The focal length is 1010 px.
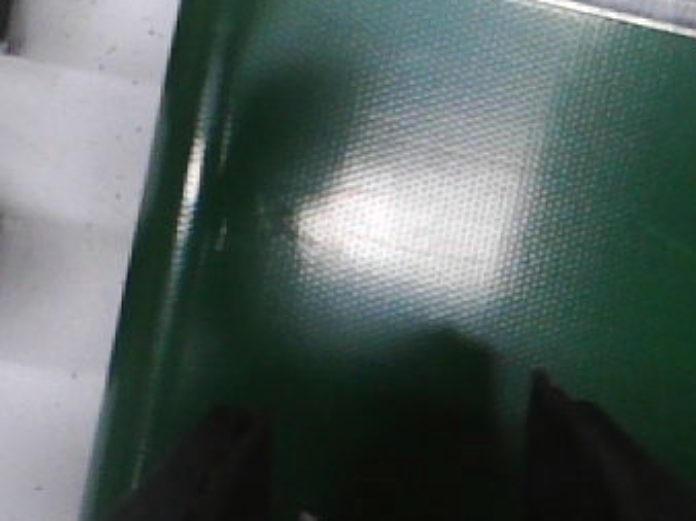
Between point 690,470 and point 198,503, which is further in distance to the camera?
point 690,470

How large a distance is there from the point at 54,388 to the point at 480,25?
12.0cm

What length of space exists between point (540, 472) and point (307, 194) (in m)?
0.051

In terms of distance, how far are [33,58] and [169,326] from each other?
87 mm

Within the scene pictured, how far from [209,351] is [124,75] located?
0.278 ft

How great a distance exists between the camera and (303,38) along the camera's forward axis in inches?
5.49

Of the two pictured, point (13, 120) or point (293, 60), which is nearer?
point (293, 60)

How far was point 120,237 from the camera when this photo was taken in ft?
0.688

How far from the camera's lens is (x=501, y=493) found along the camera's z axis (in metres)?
0.148

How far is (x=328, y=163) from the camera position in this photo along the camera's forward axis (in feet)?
0.466

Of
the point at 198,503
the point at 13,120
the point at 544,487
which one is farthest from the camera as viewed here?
the point at 13,120

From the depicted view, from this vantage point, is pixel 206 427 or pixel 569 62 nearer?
pixel 206 427

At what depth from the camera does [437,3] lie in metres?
0.140

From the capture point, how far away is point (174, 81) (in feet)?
0.473

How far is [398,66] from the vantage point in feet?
0.463

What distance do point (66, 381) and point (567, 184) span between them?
4.58 inches

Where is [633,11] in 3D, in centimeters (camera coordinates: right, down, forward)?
(4.1, -3.5, 14.2)

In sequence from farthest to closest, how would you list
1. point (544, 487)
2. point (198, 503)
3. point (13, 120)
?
point (13, 120) → point (544, 487) → point (198, 503)

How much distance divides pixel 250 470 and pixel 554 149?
6.8cm

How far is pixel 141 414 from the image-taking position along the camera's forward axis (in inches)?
5.69

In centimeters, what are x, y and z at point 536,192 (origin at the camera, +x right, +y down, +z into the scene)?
(2.7, -1.0, 14.5)

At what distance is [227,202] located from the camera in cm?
14.2

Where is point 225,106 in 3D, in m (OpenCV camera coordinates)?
(-0.017, -0.021, 0.140)
